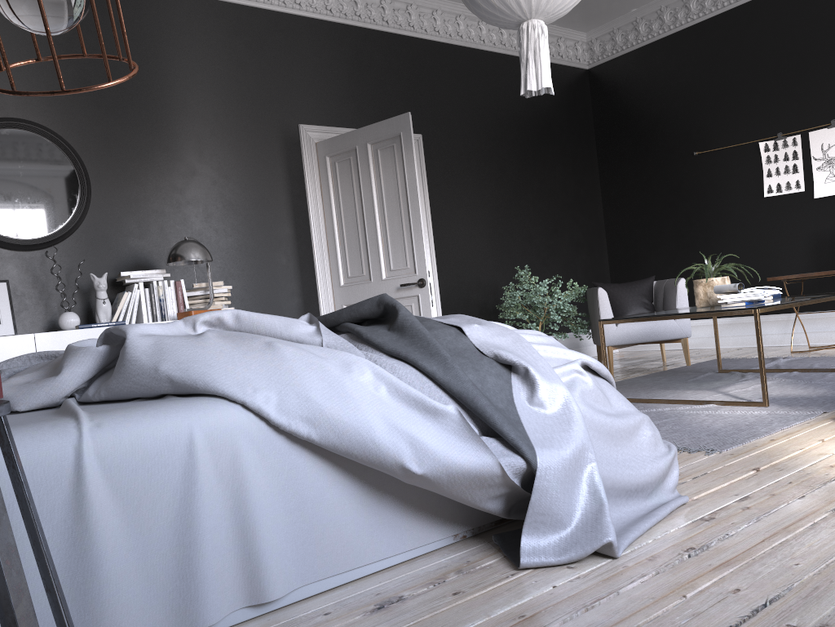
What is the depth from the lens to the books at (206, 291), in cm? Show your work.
Opposite edges: (187, 292), (231, 289)
Real size parallel to the image plane ≈ 34.5 cm
Size in pixels = sqrt((231 - 187)^2 + (292 - 289)^2) = 44 px
Focal length ≈ 720 px
Depth = focal length * real size / size in pixels = 720 * 34.5 / 44 = 564.5 cm
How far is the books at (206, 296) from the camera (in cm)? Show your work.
Opposite edges: (187, 295), (230, 295)
Real size parallel to the image plane ≈ 33.5 cm
Size in pixels = 230 - 187 = 43 px
Depth = focal length * real size / size in pixels = 720 * 33.5 / 43 = 560.9 cm
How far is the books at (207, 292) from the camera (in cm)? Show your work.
Opposite edges: (186, 292), (230, 292)
Real size parallel to the image plane ≈ 33.9 cm
Size in pixels = 230 - 186 = 44 px
Depth = focal length * real size / size in pixels = 720 * 33.9 / 44 = 554.7 cm
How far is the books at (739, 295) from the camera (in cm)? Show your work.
Opposite edges: (717, 297), (766, 293)
Real size parallel to the image plane ≈ 30.2 cm
Size in pixels = sqrt((766 - 717)^2 + (297 - 293)^2) = 49 px
Depth = focal length * real size / size in pixels = 720 * 30.2 / 49 = 443.8 cm
